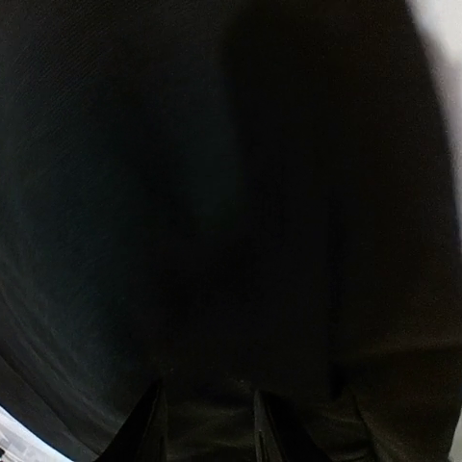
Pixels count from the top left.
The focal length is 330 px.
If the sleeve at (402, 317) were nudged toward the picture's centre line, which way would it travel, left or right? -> Left
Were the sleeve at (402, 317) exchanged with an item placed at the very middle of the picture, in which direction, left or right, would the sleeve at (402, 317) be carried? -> Left
